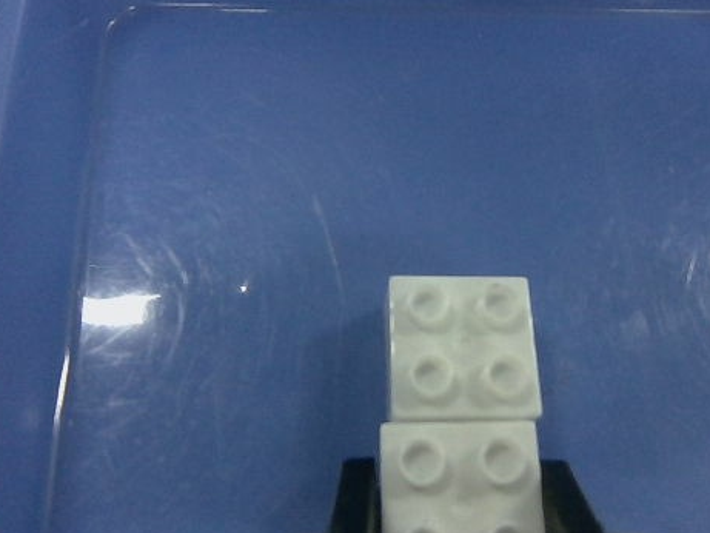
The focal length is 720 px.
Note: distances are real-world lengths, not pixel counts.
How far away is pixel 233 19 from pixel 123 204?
0.07 m

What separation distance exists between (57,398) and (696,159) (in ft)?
0.59

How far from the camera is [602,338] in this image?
7.02 inches

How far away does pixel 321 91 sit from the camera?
206mm

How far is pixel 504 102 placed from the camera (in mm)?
208

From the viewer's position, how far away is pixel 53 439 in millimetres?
163

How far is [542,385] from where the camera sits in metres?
0.17

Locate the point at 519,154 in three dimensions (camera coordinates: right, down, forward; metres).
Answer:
(0.047, -0.032, 0.200)

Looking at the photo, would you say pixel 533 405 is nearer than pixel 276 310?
Yes

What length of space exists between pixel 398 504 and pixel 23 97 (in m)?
0.13

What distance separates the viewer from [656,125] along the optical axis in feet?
0.68

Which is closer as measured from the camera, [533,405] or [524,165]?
[533,405]

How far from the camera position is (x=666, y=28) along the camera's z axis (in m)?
0.22

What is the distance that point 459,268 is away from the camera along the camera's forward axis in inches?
7.27

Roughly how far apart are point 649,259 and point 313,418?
0.321 ft

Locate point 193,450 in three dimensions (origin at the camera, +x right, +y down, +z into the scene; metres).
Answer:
(-0.036, 0.041, 0.164)

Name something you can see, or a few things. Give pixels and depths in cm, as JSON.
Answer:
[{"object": "white blocks", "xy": [459, 469], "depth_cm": 14.3}]
